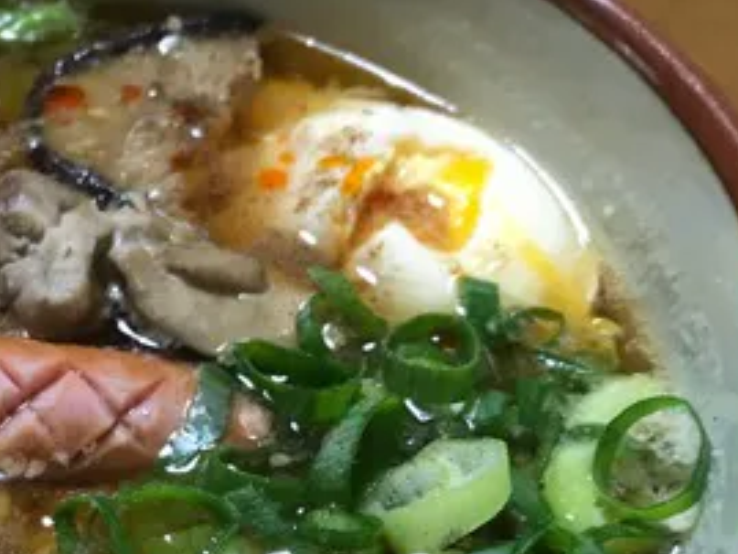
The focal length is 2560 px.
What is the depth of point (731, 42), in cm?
40.7
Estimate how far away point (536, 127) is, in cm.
34.3
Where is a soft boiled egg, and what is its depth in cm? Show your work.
Location: (407, 204)
Opposite edges: (245, 149), (596, 270)
Size in pixels = sqrt((596 - 245)^2 + (270 - 149)^2) = 371 px
True size: about 5.0 cm
Distance from the camera = focal length * true size / size in pixels = 2560 * 5.0 / 371 = 34.5 cm
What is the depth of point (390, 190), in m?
0.343
